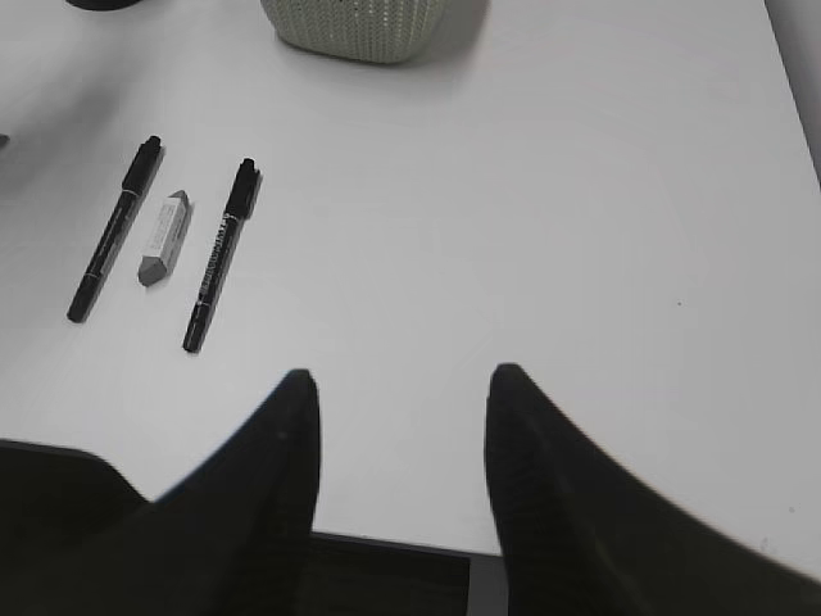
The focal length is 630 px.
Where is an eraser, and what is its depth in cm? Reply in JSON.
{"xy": [163, 238], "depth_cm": 37.5}
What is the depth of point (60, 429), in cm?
32.8
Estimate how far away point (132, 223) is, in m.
0.396
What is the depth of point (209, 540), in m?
0.067
